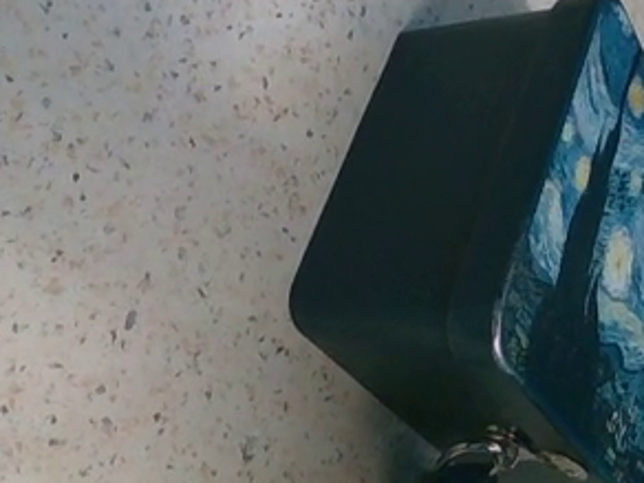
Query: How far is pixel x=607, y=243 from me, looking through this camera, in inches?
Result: 11.0 in.
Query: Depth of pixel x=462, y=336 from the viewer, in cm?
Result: 23.4 cm.
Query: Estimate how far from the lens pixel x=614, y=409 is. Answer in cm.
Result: 29.0 cm.
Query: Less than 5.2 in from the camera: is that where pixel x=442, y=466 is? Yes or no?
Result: No.
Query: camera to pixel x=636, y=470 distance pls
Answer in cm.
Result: 30.7 cm.
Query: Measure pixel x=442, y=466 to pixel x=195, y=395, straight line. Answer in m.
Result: 0.109 m.
